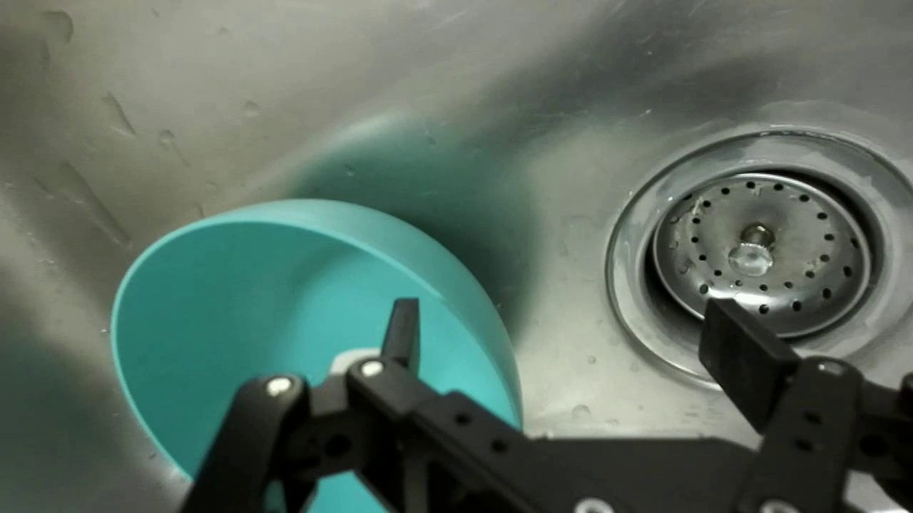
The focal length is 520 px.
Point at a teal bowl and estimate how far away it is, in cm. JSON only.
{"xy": [264, 287], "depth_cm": 25.1}
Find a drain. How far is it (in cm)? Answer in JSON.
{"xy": [759, 241], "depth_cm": 21.8}
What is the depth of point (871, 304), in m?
0.208
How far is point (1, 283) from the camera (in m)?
0.304
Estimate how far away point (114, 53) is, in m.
0.228
